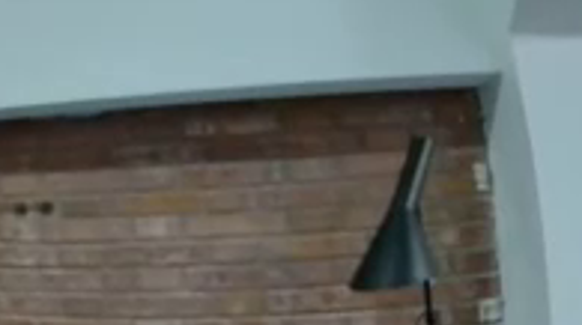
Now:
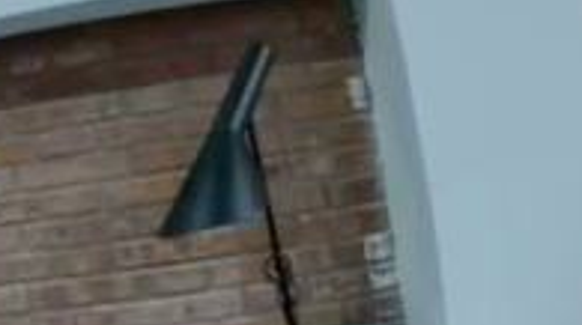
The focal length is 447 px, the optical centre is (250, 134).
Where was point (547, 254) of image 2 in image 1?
out of view
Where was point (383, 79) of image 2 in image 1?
[506, 167]
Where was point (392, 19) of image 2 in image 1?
[523, 121]
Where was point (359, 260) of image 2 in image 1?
[474, 321]
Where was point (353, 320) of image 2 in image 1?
out of view
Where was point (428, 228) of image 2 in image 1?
[541, 295]
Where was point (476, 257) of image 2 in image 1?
[578, 321]
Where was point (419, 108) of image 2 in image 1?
[542, 197]
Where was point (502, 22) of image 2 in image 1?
out of view
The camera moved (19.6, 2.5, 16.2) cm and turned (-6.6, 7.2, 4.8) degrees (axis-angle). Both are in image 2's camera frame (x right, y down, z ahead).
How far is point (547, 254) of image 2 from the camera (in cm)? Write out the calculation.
Match in image 1: out of view, so can't triangulate
Depth ~ 64.1 cm
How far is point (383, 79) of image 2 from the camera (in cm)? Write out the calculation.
Match in image 1: (506, 167)
Lens distortion: too large to triangulate
Depth ~ 77.1 cm
